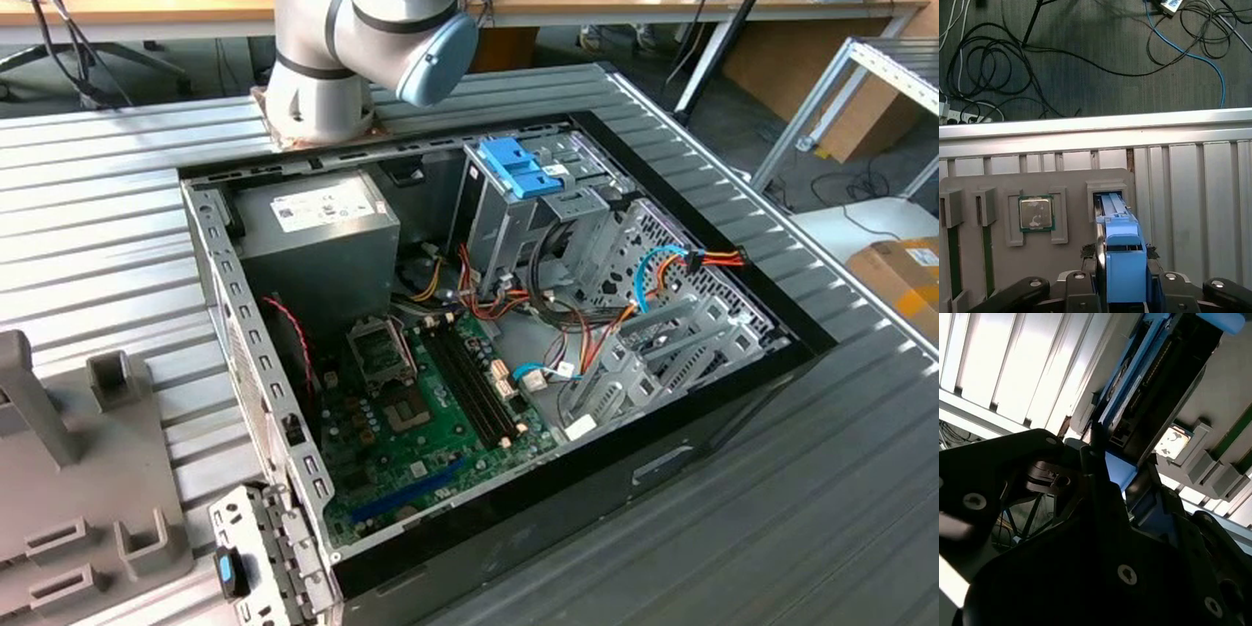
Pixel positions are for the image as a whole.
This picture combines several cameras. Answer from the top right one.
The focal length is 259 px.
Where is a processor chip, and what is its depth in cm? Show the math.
Pixel: (1036, 214)
Endpoints: (1035, 196), (1037, 231)
Apparent span = sqrt((1037 - 1035)**2 + (231 - 196)**2) = 35 px
Real span ~ 3.7 cm
Depth = focal length * real span / apparent span = 259 * 3.7 / 35 = 27.4 cm
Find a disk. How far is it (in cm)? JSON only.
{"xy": [1120, 225], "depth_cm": 14.2}
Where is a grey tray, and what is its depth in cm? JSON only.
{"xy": [1068, 179], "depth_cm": 28.2}
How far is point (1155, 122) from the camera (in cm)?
29.0
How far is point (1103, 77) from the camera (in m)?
1.121
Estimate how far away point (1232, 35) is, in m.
1.132
